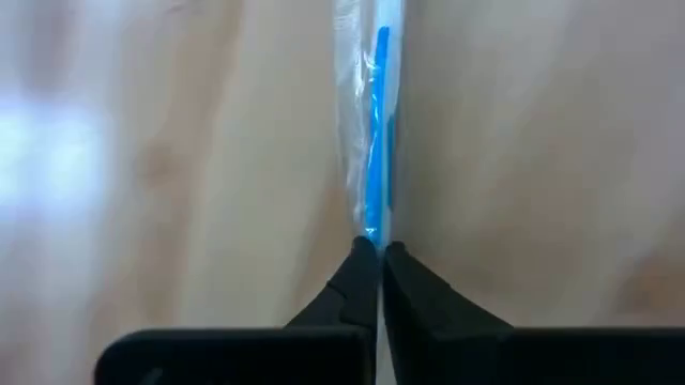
[request] Depth estimate for the spot at pixel (4,151), please. Use cm.
[reply] approx. 14.1 cm
[request] Please tell me the depth of the spot at pixel (569,263) as seen from the camera. Use cm.
[reply] approx. 10.2 cm
[request] Camera-to-wrapped blue toothbrush at pixel (373,231) range? Use cm.
[reply] approx. 10.7 cm
[request] Depth reading at the spot at pixel (627,240)? Use cm.
[reply] approx. 9.7 cm
[request] Please report the distance between the lens and the spot at pixel (633,180). Use cm.
[reply] approx. 9.4 cm
